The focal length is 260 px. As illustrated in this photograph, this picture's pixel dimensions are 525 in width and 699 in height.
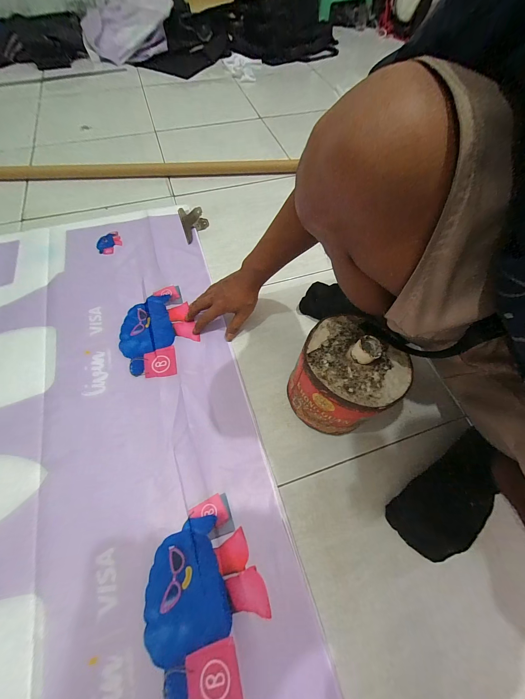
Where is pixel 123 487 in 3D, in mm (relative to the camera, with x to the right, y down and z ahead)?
(-213, 212, 399)

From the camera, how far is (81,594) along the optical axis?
33.5 centimetres

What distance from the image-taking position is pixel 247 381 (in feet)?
1.597

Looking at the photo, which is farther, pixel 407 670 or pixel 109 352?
pixel 109 352

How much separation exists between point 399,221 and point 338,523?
0.412 meters

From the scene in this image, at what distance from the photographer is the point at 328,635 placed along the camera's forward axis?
1.092ft

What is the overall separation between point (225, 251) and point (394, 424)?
1.731 feet

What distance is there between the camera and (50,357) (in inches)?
19.40

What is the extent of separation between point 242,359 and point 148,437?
212 millimetres

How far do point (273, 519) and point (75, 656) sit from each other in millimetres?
274

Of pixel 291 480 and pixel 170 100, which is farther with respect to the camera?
pixel 170 100

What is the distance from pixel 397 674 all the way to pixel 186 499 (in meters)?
0.336

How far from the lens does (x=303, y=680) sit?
0.315 metres

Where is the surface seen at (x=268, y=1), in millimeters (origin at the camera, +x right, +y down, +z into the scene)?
(30, -1692, 1263)

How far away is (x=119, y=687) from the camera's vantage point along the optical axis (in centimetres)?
30.1

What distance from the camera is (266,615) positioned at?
337mm

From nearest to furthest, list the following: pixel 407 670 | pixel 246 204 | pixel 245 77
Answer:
pixel 407 670, pixel 246 204, pixel 245 77

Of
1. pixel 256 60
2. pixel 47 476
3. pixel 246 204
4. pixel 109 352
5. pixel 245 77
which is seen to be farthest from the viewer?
pixel 256 60

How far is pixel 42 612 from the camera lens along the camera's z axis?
1.071ft

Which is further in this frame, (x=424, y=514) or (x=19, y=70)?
(x=19, y=70)

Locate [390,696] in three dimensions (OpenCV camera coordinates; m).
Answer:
(0.152, 0.412, 0.308)

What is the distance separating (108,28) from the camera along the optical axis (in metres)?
1.058

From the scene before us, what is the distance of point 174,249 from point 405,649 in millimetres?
804
